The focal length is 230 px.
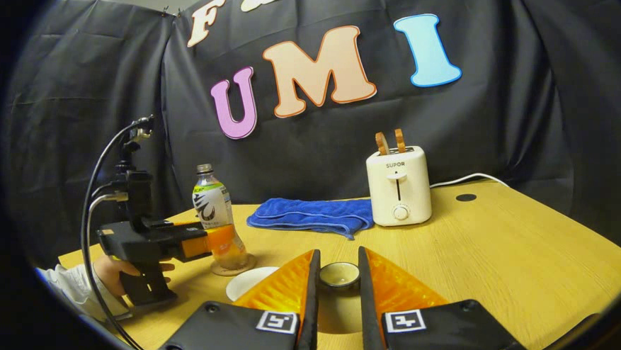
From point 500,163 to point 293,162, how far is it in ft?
2.35

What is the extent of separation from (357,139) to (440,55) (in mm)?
440

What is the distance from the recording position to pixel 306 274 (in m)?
0.12

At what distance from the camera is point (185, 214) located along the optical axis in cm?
82.9

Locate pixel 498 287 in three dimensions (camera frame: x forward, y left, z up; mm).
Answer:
(167, -212, -163)

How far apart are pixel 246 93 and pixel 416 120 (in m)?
0.67

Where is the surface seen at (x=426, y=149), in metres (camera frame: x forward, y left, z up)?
(0.626, -0.354, 0.085)

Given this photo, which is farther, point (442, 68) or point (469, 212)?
point (442, 68)

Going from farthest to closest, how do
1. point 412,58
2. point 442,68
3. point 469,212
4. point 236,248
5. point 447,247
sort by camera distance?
point 412,58, point 442,68, point 469,212, point 236,248, point 447,247

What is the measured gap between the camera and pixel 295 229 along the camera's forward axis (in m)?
0.54

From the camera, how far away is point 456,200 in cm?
48.9

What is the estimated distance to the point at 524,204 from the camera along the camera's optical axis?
1.078ft

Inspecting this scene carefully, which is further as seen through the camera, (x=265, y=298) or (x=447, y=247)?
(x=447, y=247)

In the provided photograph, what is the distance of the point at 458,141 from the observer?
0.57 meters

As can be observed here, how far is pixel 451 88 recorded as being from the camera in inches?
21.93

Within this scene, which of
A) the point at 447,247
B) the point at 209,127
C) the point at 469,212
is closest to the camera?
the point at 447,247

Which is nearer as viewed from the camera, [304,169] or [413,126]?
[413,126]

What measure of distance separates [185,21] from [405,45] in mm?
1486

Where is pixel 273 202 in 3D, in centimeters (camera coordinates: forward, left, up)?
(66.3, 11.0, -9.2)

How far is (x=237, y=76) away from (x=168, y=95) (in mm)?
534

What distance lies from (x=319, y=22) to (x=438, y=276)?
992mm

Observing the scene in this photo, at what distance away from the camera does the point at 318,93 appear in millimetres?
758

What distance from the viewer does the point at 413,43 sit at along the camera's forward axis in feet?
1.95
